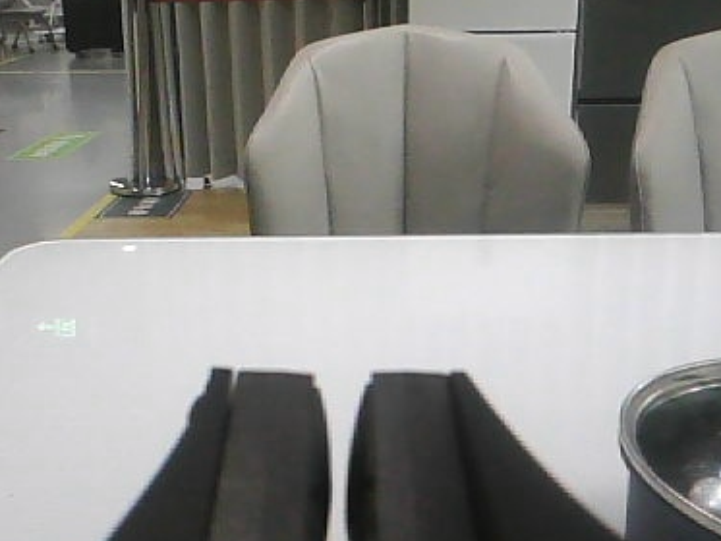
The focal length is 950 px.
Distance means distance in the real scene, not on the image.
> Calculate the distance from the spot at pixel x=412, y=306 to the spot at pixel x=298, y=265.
0.139 meters
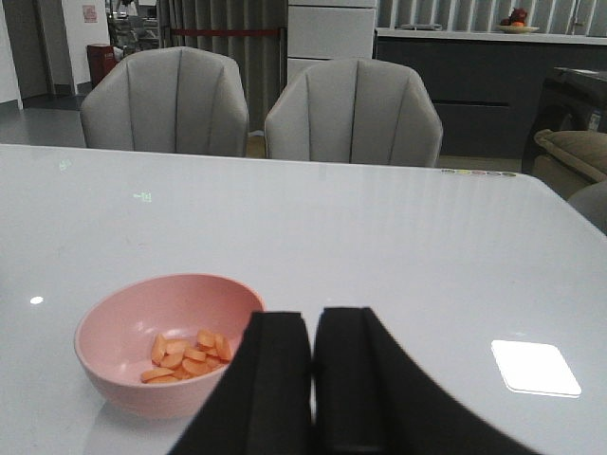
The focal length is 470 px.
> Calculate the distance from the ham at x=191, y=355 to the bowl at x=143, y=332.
0.050 meters
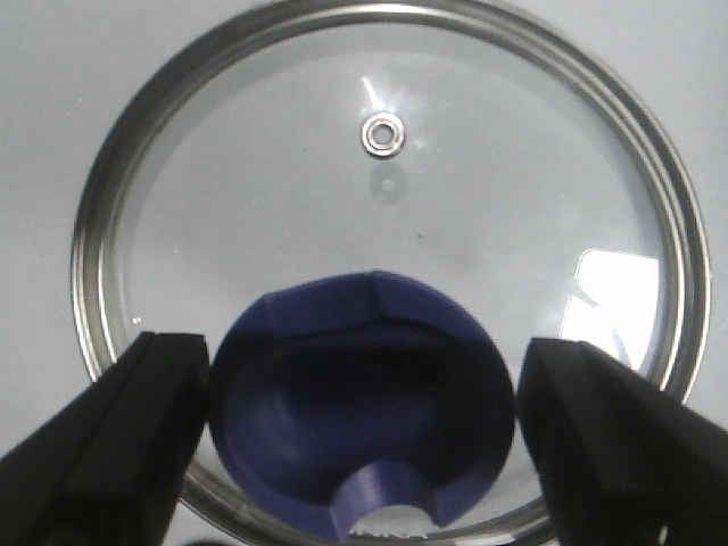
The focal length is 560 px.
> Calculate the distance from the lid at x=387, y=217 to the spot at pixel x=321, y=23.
0.054 meters
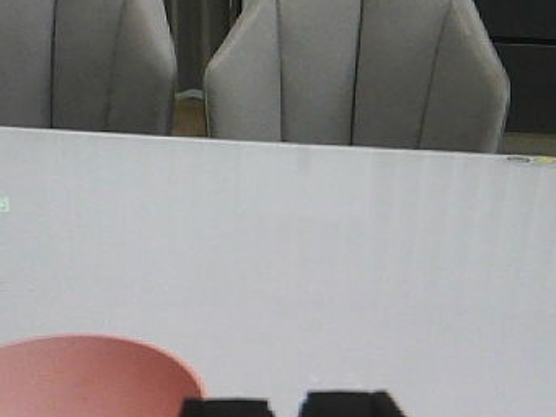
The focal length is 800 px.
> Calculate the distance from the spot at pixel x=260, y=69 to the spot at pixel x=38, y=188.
0.606 meters
